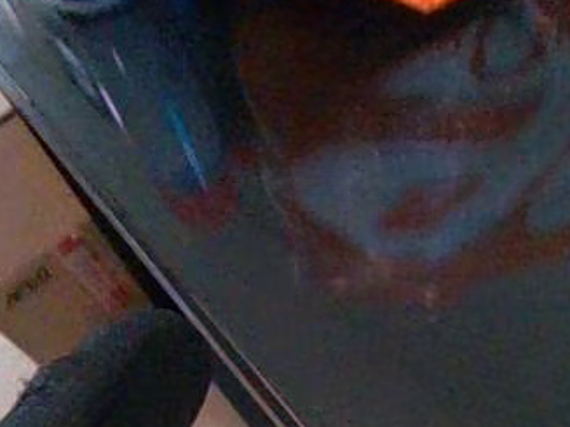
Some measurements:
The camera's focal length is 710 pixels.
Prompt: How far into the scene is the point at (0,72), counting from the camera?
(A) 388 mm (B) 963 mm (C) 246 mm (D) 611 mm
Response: A

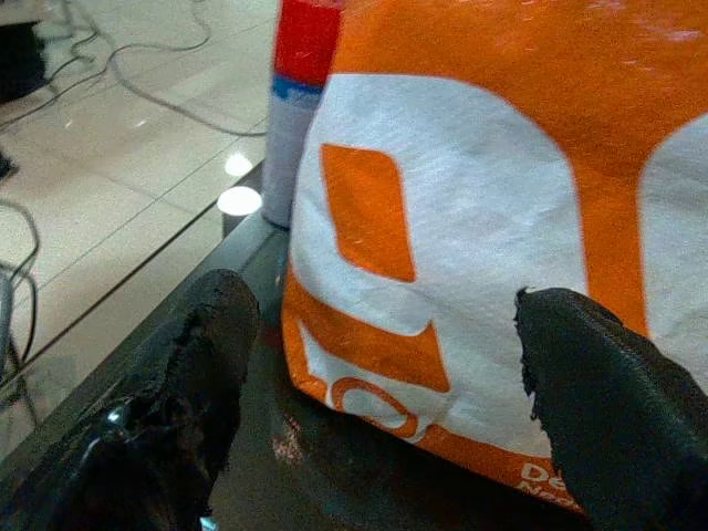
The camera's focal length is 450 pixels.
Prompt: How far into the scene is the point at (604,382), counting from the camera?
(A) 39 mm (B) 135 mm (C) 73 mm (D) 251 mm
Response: C

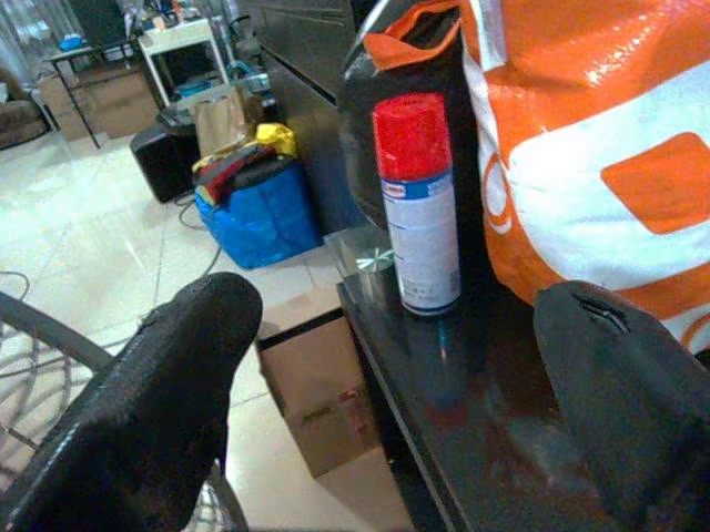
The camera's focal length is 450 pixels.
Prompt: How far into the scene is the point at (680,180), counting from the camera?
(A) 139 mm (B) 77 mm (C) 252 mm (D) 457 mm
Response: C

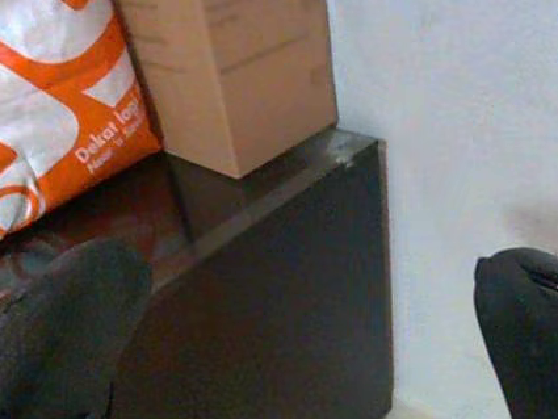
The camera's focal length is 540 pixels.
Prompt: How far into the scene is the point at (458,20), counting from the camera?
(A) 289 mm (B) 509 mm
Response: B

